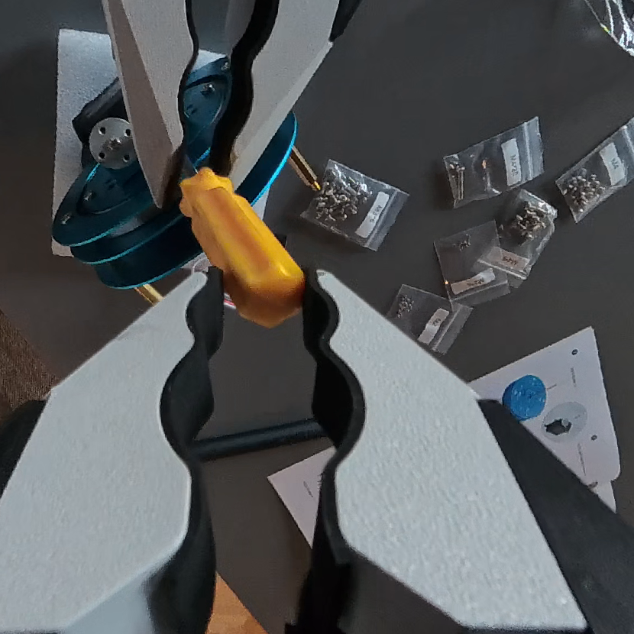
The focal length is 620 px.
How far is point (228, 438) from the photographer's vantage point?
1.488ft

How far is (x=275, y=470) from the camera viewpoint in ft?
1.63

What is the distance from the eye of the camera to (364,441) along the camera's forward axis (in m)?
0.09

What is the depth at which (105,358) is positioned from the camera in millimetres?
102

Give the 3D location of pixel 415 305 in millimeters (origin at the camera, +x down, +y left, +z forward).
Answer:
(-6, -67, 445)

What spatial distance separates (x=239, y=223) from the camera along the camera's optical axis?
6.13 inches

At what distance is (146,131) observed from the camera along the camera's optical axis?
0.595 feet

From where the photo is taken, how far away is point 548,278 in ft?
1.53

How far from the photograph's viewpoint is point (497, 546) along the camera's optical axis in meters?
0.07

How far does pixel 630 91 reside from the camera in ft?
1.32
